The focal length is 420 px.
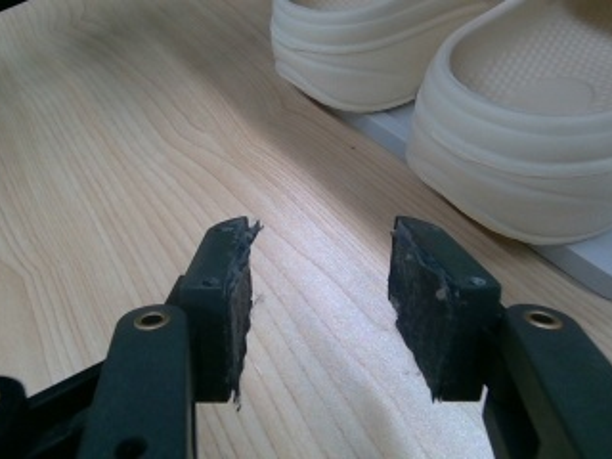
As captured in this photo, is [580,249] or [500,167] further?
[580,249]

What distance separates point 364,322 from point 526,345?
0.326 feet

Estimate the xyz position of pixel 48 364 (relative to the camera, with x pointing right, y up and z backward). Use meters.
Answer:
(-0.107, -0.056, -0.166)

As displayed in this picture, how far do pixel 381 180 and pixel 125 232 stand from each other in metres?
0.130

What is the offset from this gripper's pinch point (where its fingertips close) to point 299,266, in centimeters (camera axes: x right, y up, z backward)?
(-0.7, -0.8, -6.8)

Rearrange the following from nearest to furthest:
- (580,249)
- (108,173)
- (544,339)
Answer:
(544,339)
(580,249)
(108,173)

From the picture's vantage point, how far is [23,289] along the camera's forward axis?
190 millimetres

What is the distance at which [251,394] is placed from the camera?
0.151 m

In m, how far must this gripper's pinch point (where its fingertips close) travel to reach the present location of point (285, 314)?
0.062

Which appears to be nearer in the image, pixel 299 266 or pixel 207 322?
pixel 207 322

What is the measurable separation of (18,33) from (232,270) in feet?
1.333

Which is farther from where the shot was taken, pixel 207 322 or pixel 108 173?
pixel 108 173

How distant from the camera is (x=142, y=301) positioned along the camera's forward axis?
0.179m

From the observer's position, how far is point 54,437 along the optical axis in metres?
0.060

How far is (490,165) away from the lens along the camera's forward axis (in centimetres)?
13.6

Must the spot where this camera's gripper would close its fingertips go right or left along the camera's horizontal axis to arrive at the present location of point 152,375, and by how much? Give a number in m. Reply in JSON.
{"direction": "left", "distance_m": 0.026}

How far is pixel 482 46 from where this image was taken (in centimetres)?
16.7

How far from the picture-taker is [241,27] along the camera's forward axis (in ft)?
1.012

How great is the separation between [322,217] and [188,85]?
0.483 ft

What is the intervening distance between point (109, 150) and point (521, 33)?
0.220m

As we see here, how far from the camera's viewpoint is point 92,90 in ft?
0.931

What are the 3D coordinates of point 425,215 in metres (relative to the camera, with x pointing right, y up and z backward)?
(0.054, 0.006, -0.190)

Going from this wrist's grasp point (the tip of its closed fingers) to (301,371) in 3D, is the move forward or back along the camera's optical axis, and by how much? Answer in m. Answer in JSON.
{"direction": "forward", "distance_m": 0.041}

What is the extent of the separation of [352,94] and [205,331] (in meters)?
0.158

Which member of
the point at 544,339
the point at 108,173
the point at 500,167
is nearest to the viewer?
the point at 544,339

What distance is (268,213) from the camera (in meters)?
0.200

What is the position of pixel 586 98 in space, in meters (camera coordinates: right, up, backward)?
(0.106, 0.050, -0.162)
